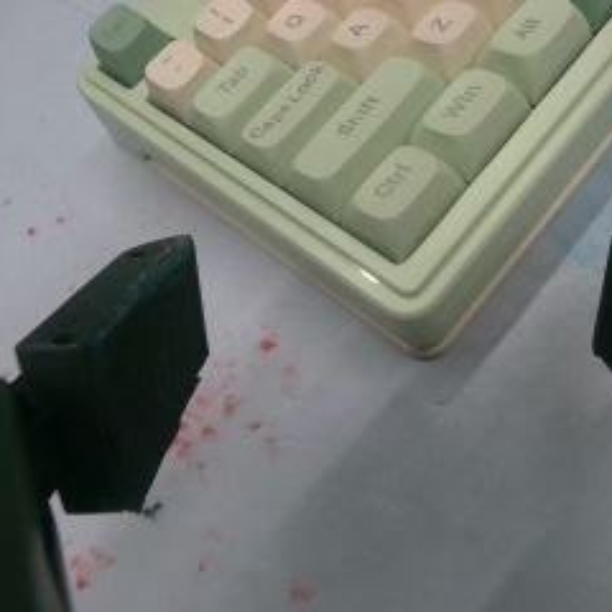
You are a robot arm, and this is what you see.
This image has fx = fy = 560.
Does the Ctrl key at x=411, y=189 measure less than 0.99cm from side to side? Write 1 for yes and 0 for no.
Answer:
0
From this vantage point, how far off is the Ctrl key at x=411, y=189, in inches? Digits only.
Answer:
4.4
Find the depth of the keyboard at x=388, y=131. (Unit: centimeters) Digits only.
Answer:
12.2
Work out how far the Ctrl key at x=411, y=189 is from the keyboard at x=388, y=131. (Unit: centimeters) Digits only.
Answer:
1.8
